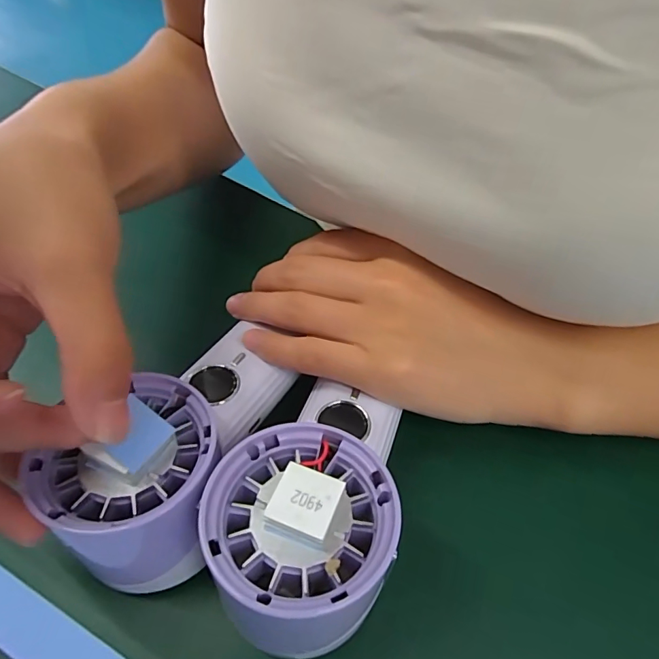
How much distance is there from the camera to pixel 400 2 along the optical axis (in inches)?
5.28

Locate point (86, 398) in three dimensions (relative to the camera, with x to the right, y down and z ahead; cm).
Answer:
(-7.3, 2.1, 13.9)

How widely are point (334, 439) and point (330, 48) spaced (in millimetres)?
129

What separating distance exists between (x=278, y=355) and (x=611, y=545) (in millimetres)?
180

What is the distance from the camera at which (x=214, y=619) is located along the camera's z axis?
18.1 cm

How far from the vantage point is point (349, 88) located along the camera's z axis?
0.506 feet

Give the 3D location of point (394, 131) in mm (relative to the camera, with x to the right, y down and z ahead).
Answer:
(21, -63, 153)

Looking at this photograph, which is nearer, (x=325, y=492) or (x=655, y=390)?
(x=325, y=492)

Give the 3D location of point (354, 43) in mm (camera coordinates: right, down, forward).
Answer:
(8, -86, 146)

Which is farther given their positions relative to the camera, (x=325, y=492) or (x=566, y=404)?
(x=566, y=404)

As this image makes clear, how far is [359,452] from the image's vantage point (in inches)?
6.44

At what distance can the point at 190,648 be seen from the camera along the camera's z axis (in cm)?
17.0

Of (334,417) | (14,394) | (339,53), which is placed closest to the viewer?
(14,394)

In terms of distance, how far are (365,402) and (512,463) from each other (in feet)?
0.368

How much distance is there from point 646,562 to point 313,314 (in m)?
0.187

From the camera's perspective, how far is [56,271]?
0.137m

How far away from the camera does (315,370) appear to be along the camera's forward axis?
0.632 feet

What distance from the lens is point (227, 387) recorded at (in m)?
0.196

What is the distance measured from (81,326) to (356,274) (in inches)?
4.17

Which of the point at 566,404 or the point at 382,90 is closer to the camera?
the point at 382,90

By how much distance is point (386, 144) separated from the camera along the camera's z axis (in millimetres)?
157

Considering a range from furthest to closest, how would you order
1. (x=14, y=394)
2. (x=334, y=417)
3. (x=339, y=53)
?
1. (x=334, y=417)
2. (x=339, y=53)
3. (x=14, y=394)

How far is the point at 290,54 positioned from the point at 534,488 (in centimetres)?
23.1
